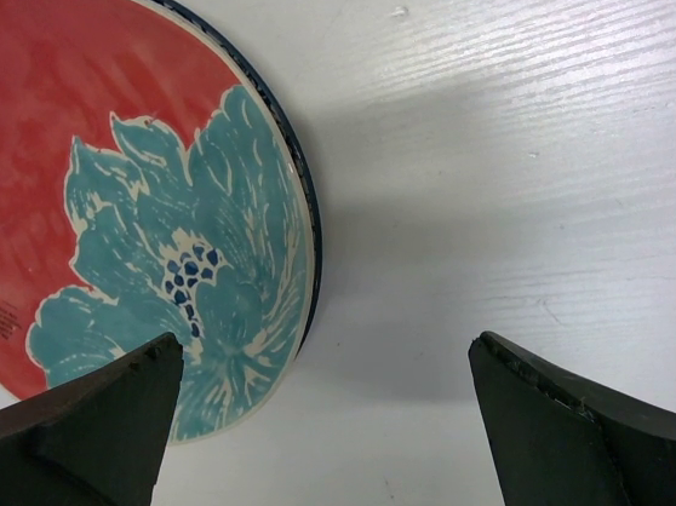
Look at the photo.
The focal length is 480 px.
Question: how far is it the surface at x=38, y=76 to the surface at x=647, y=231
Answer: about 25.7 cm

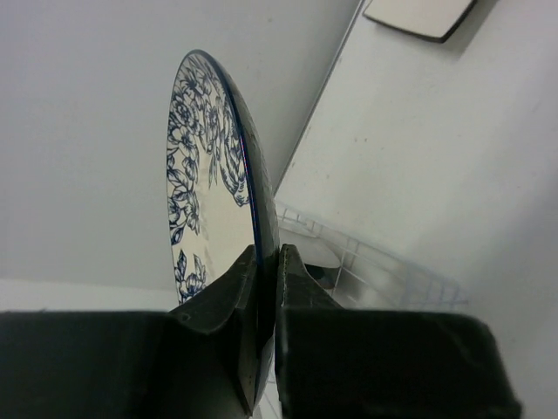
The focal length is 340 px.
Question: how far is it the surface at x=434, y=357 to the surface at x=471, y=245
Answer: about 37.8 cm

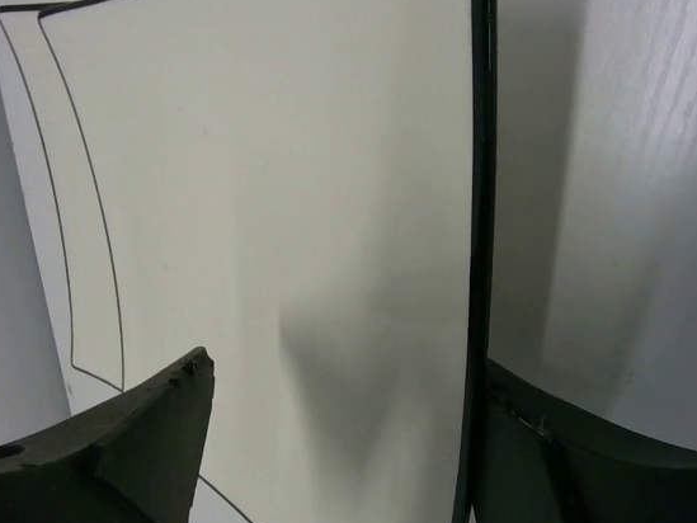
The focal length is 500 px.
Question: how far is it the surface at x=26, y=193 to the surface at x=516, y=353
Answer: about 36.6 cm

